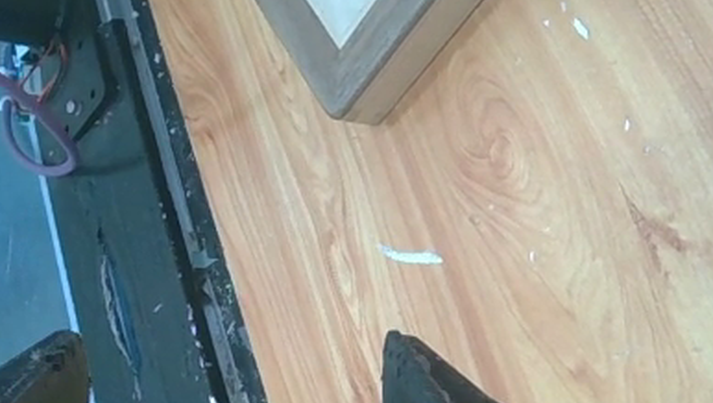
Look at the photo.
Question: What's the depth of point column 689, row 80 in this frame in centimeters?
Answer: That's 25.8 cm.

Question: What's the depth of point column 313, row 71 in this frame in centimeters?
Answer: That's 33.7 cm.

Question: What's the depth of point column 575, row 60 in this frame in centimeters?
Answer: That's 28.4 cm.

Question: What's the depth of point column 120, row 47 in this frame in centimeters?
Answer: That's 49.0 cm.

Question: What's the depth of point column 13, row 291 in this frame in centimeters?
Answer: That's 58.4 cm.

